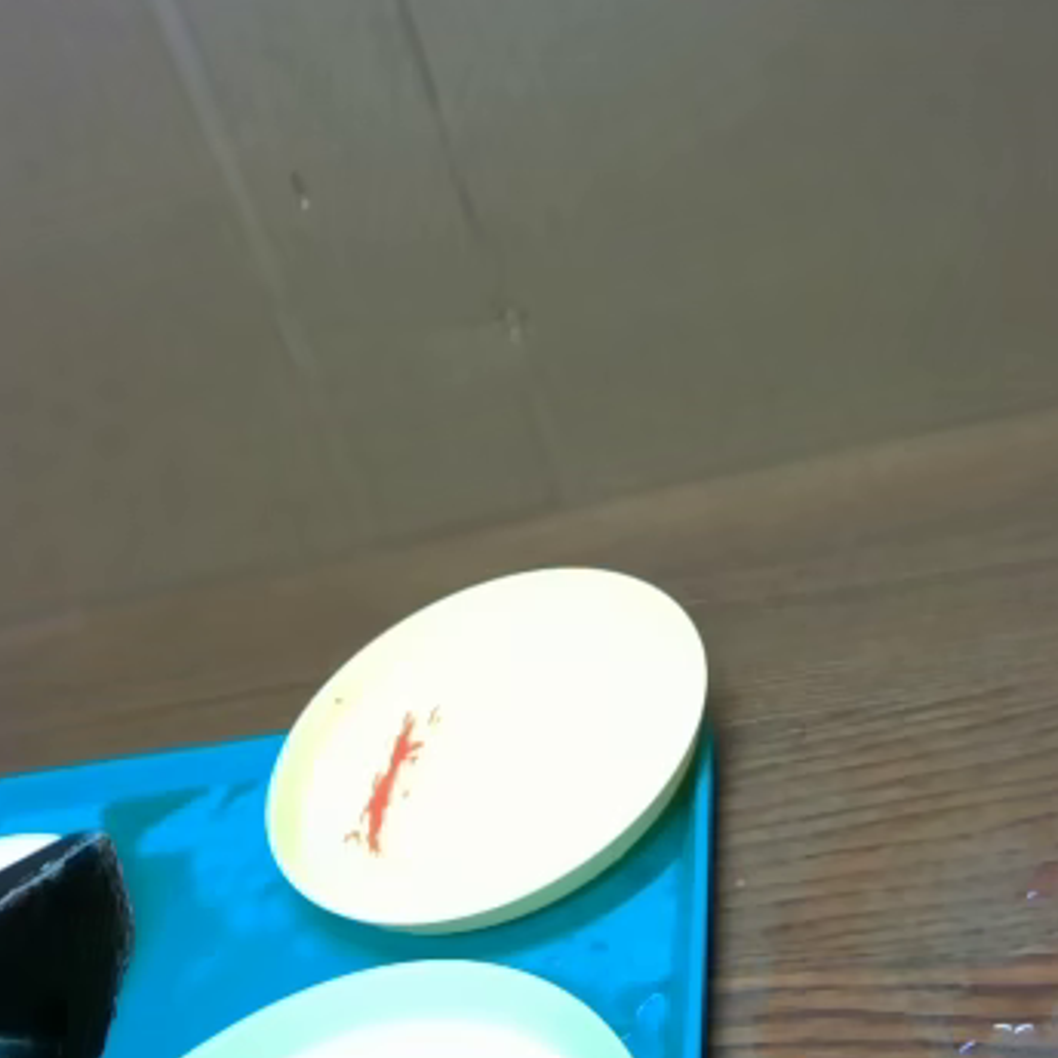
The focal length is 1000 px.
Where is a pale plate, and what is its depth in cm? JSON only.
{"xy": [481, 761], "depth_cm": 41.7}
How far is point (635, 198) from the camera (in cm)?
57.2
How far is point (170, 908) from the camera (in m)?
0.40
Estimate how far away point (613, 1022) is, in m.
0.29
